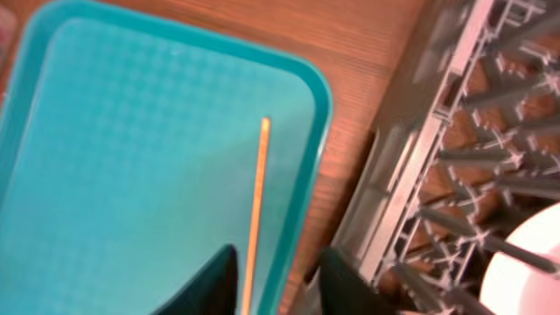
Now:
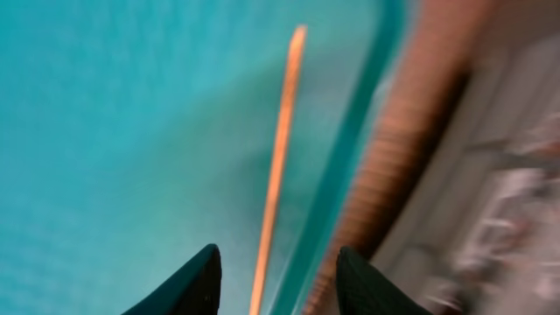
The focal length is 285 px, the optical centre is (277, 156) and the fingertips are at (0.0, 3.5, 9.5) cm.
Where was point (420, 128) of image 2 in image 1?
[346, 176]
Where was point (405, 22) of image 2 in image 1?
[331, 109]
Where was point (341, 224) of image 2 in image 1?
[300, 242]
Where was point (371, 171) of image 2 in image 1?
[317, 206]
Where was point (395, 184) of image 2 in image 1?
[332, 213]
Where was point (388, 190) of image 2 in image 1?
[328, 217]
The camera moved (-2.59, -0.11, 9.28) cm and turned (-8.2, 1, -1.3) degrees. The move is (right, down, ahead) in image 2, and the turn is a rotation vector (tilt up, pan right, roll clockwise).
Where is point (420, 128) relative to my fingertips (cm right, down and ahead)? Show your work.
Same point in image 1: (346, 176)
Lens distortion: small
Corrected for the turn = (346, 176) rotated by (8.2, -1, 1.3) degrees = (341, 137)
Disparity in x = 341 - 420 = -79 px
Pixels from centre = 341 - 277 = 64 px
Depth = (focal length · move right - pixels from centre · move ahead) / disparity = (285 · (-2.59) - 64 · 9.28) / (-79) = (-738.15 - 593.92) / (-79) = -1332.07 / (-79) = 16.9 cm
Right of the camera = (x - centre x) · depth / focal length = (420 - 277) · 16.9 / 285 = 8.5 cm
Down from the camera = (y - centre y) · depth / focal length = (128 - 156) · 16.9 / 285 = -1.7 cm
From the fingertips = (right, down, depth) - fingertips = (8.5, -1.7, 16.9) - (0.0, 3.5, 9.5) = (8.5, -5.2, 7.4) cm
Between the fingers? no
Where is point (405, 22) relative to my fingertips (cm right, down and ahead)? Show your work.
Same point in image 1: (331, 109)
Lens distortion: small
Corrected for the turn = (331, 109) rotated by (8.2, -1, 1.3) degrees = (329, 67)
Disparity in x = 329 - 405 = -76 px
Pixels from centre = 329 - 277 = 52 px
Depth = (focal length · move right - pixels from centre · move ahead) / disparity = (285 · (-2.59) - 52 · 9.28) / (-76) = (-738.15 - 482.56) / (-76) = -1220.71 / (-76) = 16.1 cm
Right of the camera = (x - centre x) · depth / focal length = (405 - 277) · 16.1 / 285 = 7.2 cm
Down from the camera = (y - centre y) · depth / focal length = (22 - 156) · 16.1 / 285 = -7.6 cm
From the fingertips = (right, down, depth) - fingertips = (7.2, -7.6, 16.1) - (0.0, 3.5, 9.5) = (7.2, -11.1, 6.6) cm
Between the fingers? no
